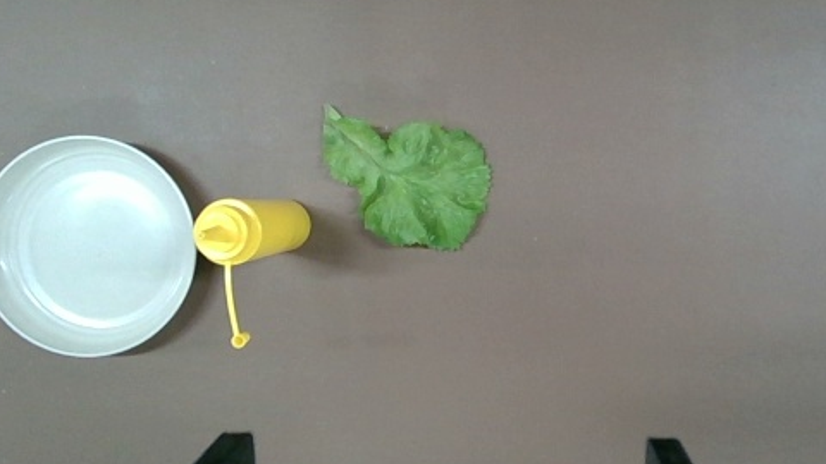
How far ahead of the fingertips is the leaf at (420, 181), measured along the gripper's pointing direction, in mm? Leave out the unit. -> 443
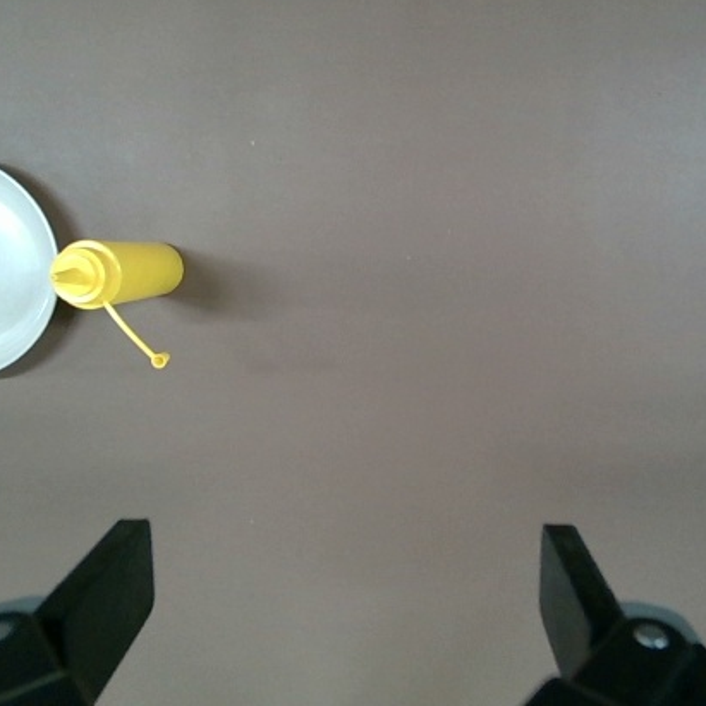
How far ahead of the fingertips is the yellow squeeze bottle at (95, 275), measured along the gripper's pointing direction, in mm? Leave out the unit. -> 292
